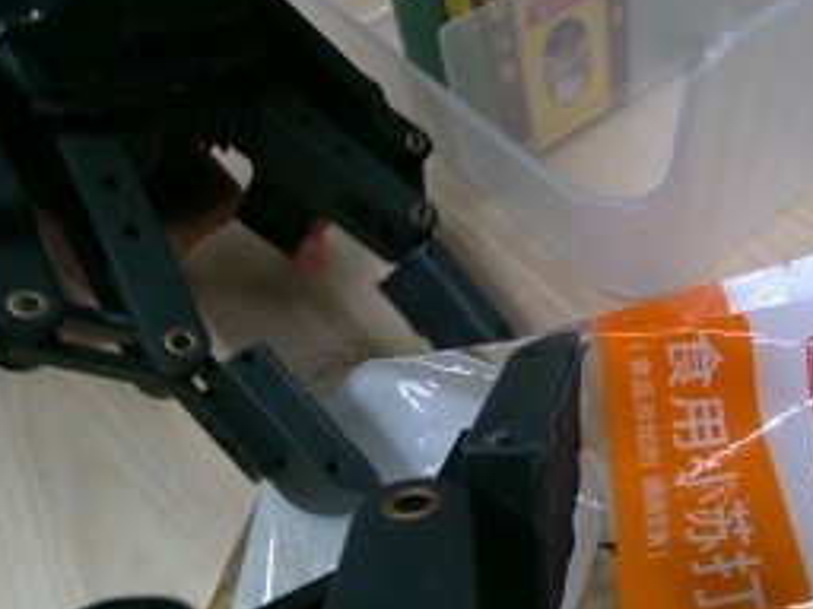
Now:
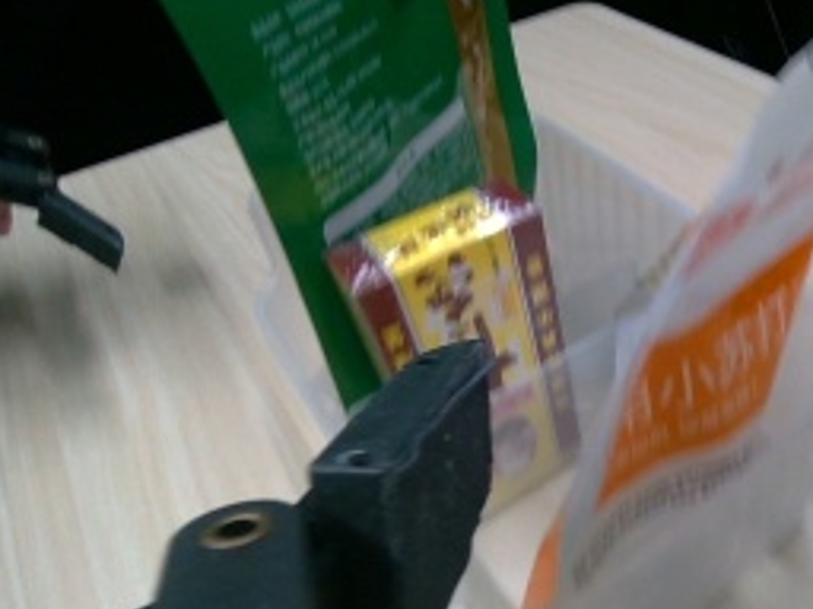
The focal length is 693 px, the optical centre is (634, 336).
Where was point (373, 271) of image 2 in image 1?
out of view
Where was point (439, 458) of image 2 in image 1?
on the gripper
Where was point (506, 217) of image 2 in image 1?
out of view
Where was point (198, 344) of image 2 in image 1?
hidden
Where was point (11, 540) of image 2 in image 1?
hidden
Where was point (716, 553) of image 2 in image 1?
out of view
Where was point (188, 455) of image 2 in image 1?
hidden
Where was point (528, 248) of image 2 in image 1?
out of view
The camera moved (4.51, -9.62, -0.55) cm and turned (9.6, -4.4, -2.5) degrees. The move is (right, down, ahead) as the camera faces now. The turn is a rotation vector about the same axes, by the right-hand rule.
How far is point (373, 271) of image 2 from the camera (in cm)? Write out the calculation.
In image 1: out of view, so can't triangulate
Depth by eye ≈ 18.9 cm
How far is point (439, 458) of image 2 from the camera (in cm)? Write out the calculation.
In image 1: it moves with the camera, so can't triangulate
Depth by eye ≈ 7.6 cm
